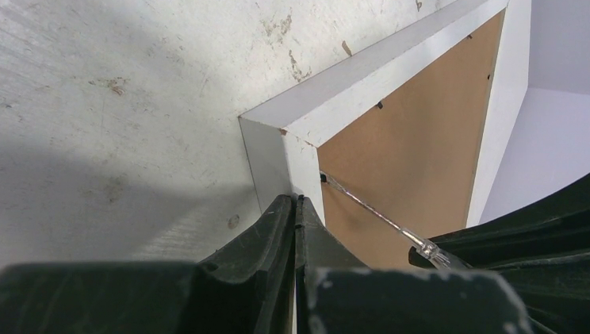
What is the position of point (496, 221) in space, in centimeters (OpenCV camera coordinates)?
(10.5, 2.9, 17.5)

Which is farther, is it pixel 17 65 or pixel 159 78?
pixel 159 78

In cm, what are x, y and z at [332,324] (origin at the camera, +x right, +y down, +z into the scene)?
(0.3, 1.4, 3.0)

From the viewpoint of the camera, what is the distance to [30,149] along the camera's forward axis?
92 millimetres

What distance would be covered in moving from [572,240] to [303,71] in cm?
15.5

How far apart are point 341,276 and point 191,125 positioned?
0.349ft

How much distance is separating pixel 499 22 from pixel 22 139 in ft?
1.386

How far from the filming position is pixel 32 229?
0.320ft

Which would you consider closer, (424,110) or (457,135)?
(424,110)

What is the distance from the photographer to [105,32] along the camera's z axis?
0.097 meters

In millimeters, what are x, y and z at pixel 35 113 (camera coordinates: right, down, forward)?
(-67, -14, 90)

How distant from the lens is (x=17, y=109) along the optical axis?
87mm

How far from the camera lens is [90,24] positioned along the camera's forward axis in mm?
94

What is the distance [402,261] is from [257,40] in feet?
0.798

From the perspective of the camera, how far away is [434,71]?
0.248 meters

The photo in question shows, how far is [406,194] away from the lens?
0.886ft

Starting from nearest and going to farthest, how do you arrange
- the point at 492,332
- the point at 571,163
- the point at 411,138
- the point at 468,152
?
the point at 492,332, the point at 411,138, the point at 468,152, the point at 571,163

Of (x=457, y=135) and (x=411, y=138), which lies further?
(x=457, y=135)

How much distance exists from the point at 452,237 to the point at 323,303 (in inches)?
6.78

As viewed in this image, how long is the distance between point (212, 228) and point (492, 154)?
0.654 metres

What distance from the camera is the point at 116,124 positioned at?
0.106m

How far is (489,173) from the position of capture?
0.672m

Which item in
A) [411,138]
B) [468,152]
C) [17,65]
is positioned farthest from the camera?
[468,152]
